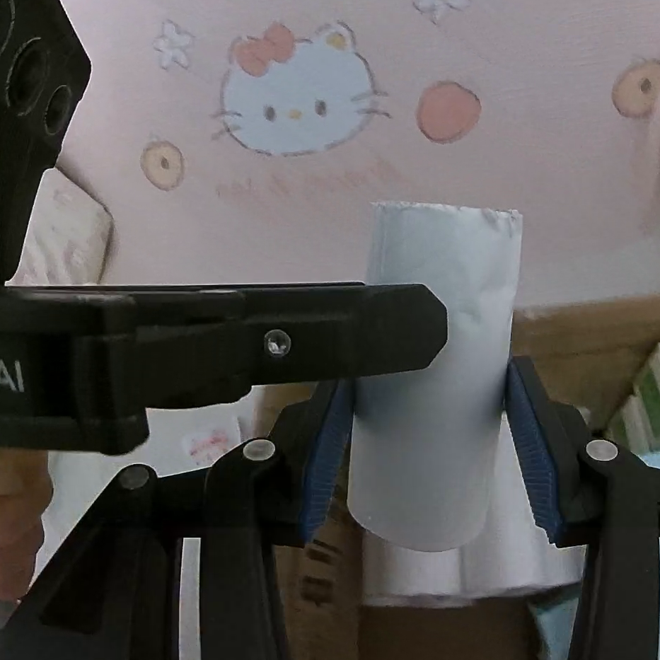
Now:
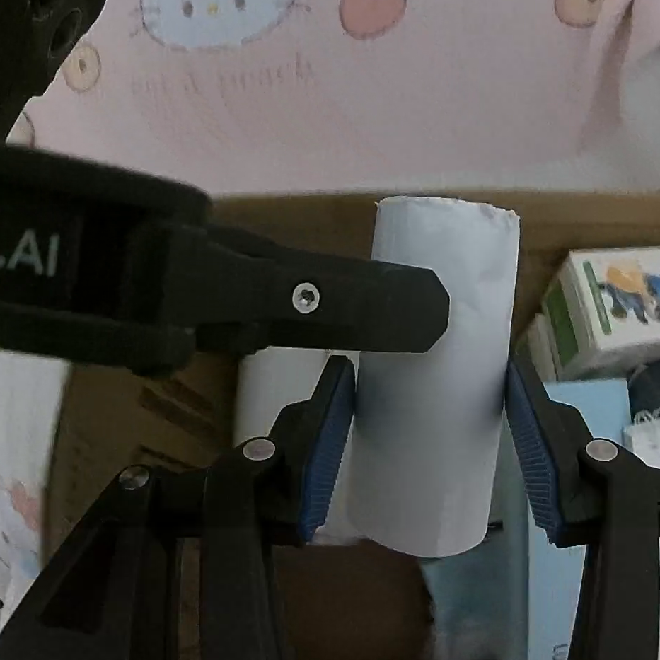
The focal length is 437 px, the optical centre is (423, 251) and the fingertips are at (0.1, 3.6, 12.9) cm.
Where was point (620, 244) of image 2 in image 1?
out of view
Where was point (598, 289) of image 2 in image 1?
out of view
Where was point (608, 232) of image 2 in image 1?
out of view
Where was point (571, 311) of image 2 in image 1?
out of view
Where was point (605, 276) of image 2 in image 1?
out of view
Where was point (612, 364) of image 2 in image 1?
out of view
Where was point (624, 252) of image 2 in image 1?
out of view
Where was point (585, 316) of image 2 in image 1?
out of view
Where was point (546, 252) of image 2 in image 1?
[637, 345]
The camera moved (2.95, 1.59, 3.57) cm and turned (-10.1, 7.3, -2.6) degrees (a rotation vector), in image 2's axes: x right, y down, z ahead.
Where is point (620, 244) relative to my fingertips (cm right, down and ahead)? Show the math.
Same point in image 1: out of view, so can't triangulate
Depth by eye ≈ 18.9 cm
Right of the camera ≈ 9.1 cm
Down from the camera ≈ -0.3 cm
From the fingertips = (right, down, depth) − fingertips = (9.1, -0.3, 18.9) − (0.1, 3.6, 12.9) = (9.0, -3.9, 6.0) cm
Between the fingers? no
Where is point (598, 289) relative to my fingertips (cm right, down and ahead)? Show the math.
Same point in image 1: out of view, so can't triangulate
Depth by eye ≈ 17.1 cm
Right of the camera ≈ 7.3 cm
Down from the camera ≈ 1.6 cm
From the fingertips = (right, down, depth) − fingertips = (7.3, 1.6, 17.1) − (0.1, 3.6, 12.9) = (7.2, -2.0, 4.2) cm
Between the fingers? no
